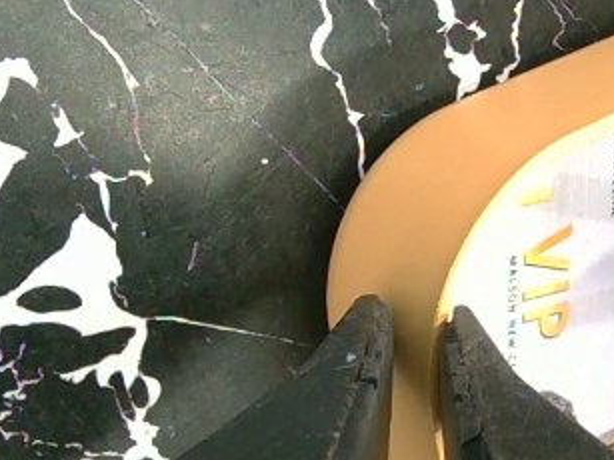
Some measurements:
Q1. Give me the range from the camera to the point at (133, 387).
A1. 16.4 cm

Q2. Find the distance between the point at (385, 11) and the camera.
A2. 16.7 cm

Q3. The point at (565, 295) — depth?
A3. 18.9 cm

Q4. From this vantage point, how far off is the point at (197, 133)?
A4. 15.6 cm

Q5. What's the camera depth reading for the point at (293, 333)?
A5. 17.8 cm

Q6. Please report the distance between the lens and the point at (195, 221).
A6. 16.0 cm

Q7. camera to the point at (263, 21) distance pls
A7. 15.6 cm

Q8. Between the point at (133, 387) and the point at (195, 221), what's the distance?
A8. 3.2 cm

